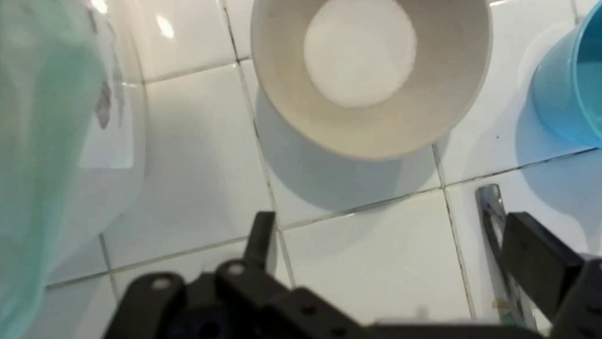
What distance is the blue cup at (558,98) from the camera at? approximately 23.7 cm
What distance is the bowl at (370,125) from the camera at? approximately 25.5 cm
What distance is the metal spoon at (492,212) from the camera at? approximately 27.6 cm
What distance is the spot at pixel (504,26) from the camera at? approximately 27.9 cm
